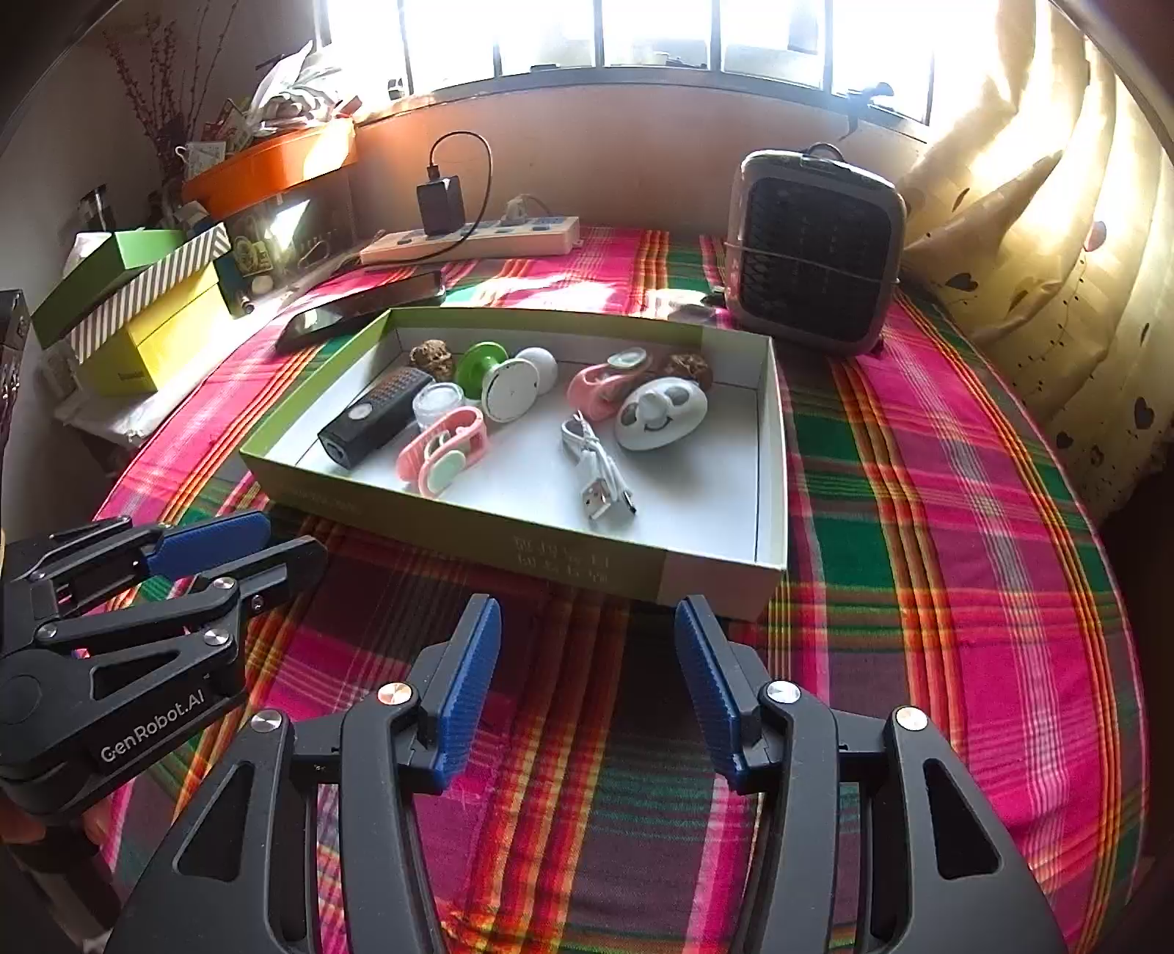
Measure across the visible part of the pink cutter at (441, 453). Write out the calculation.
Physical size ≈ 4.6 cm
Endpoints: (408, 482), (483, 418)
Size in pixels = √((483 - 408)² + (482 - 418)²) = 99 px
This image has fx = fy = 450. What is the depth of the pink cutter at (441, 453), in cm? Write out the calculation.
Distance = focal length × physical size / size in pixels = 450 × 4.6 / 99 = 20.9 cm
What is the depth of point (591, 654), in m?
0.149
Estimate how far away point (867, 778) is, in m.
0.060
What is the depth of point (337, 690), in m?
0.139
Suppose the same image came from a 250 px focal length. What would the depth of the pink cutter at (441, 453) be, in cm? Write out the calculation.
Distance = focal length × physical size / size in pixels = 250 × 4.6 / 99 = 11.6 cm
